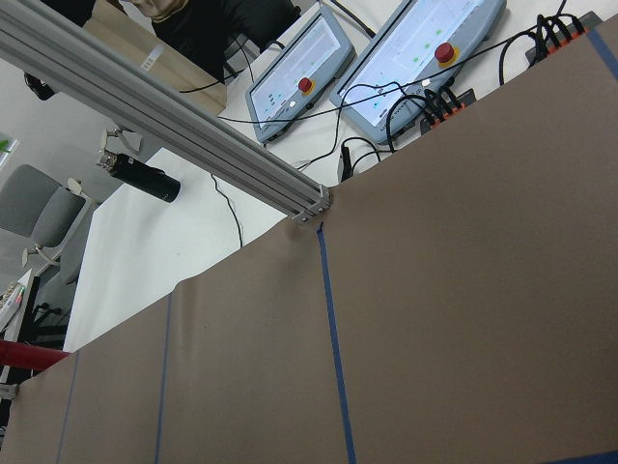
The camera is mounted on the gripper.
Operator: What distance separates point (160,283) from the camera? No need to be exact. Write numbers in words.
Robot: One thousand one hundred sixty-four millimetres.
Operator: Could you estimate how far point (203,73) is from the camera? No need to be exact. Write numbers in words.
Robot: One thousand two hundred fifty-eight millimetres.
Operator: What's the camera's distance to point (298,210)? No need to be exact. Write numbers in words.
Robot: Six hundred fifty-nine millimetres.
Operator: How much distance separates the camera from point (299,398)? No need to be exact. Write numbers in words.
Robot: Five hundred seventy-five millimetres.
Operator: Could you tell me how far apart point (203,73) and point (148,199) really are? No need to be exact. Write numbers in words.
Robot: Four hundred thirty-seven millimetres.
